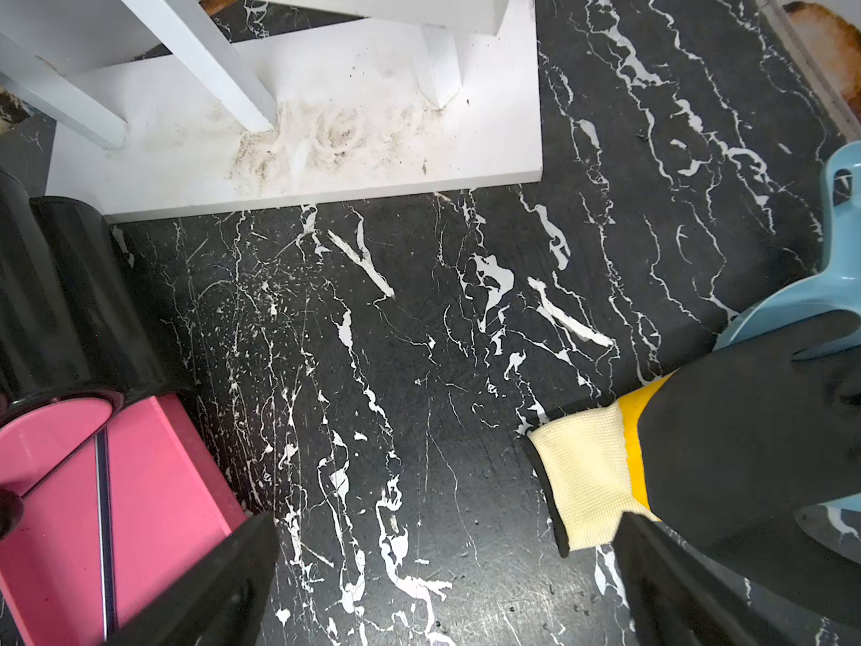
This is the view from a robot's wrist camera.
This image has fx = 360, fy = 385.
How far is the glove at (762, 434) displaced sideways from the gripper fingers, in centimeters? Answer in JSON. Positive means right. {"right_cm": 18.1}
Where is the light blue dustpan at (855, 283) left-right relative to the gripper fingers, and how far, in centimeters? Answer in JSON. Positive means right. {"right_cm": 24.5}
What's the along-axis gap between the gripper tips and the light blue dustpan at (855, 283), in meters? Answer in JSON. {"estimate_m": 0.146}
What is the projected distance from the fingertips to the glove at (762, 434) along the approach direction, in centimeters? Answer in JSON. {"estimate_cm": 10.0}
